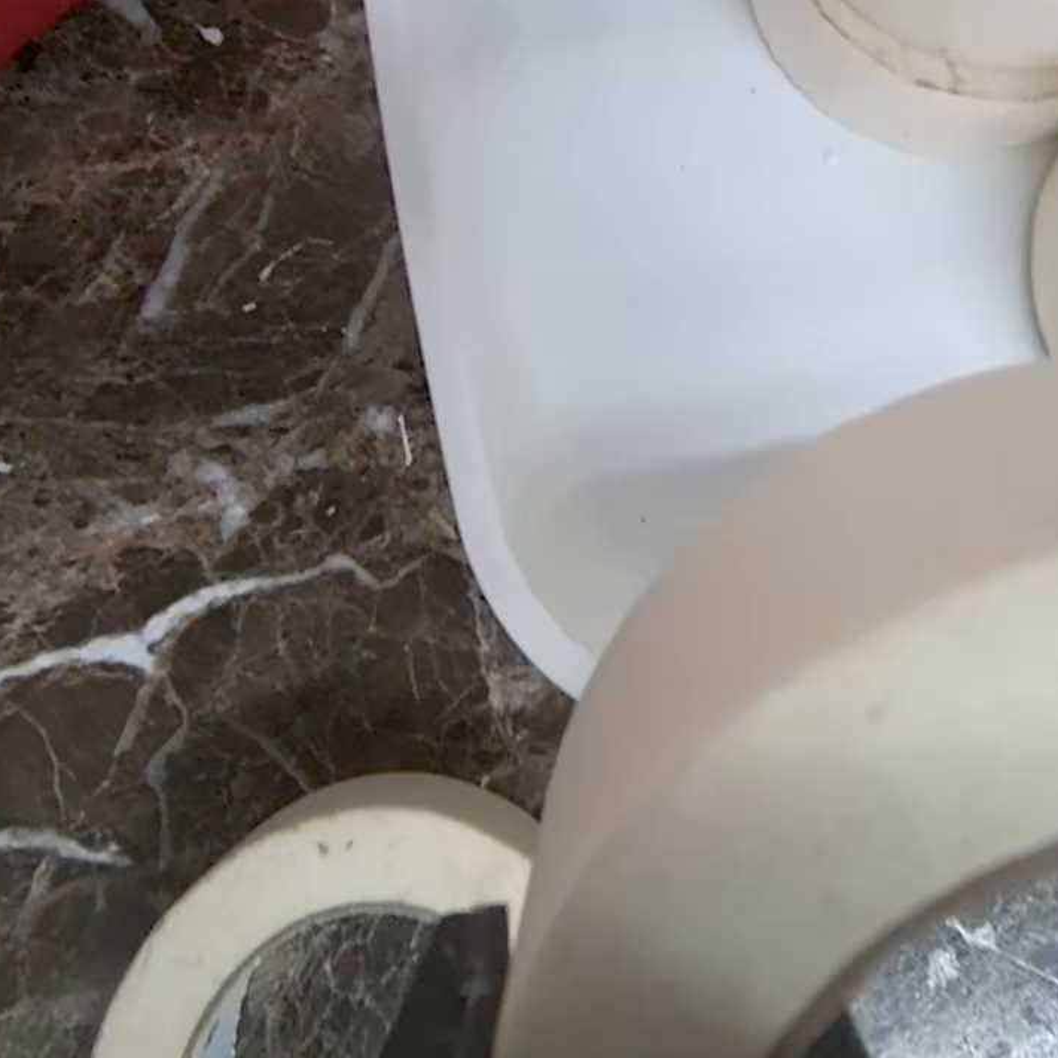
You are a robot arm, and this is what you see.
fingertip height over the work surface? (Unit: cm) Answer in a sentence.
I'd estimate 16.2 centimeters.
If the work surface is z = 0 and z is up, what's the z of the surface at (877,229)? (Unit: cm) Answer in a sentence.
It's 0.0 centimeters up.
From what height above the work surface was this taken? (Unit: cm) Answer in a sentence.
The camera is at 26.4 centimeters.
